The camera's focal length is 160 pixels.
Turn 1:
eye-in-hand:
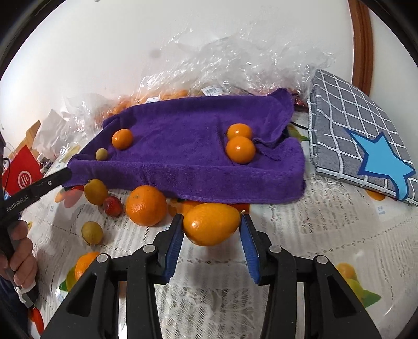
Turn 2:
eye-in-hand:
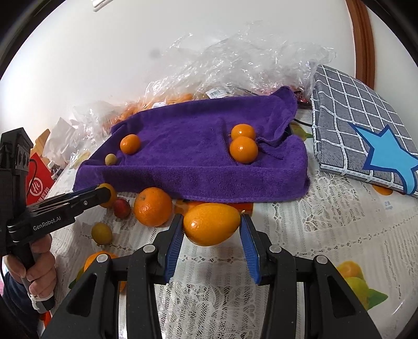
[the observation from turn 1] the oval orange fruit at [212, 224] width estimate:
4 centimetres
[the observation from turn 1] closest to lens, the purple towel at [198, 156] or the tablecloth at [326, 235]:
The tablecloth
